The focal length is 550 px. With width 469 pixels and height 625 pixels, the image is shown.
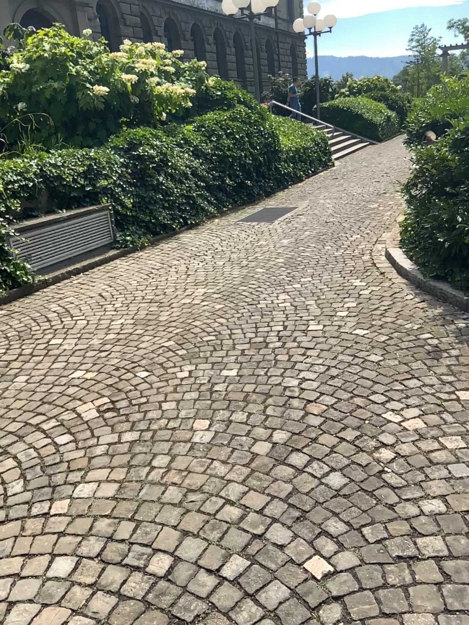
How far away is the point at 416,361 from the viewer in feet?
10.6

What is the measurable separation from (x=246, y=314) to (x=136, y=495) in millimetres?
2182

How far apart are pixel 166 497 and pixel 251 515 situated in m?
0.37

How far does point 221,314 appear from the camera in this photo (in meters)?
4.38

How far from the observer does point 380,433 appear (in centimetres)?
255

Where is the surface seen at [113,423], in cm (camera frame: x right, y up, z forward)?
(-63, -58, 287)

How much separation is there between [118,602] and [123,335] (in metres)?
2.54

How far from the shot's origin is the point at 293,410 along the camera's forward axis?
2.83 metres

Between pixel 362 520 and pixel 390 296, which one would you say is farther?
pixel 390 296

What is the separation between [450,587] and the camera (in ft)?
5.70

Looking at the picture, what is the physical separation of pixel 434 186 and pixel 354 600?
12.4 ft

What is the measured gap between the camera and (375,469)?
231 centimetres

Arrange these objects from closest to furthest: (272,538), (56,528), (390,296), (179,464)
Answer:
(272,538) < (56,528) < (179,464) < (390,296)

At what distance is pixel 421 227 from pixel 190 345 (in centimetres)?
225

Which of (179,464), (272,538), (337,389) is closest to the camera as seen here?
(272,538)

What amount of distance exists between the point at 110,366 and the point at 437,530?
228cm

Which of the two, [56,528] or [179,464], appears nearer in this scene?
[56,528]

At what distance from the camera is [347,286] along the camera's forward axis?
468cm

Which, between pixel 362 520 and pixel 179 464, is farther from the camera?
pixel 179 464

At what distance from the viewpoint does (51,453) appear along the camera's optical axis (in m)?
2.64

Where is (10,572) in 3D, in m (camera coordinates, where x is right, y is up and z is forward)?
(-0.80, -0.93, 1.98)

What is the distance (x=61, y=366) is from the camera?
3666mm

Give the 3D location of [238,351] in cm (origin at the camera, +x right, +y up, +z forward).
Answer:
(3, -25, 362)
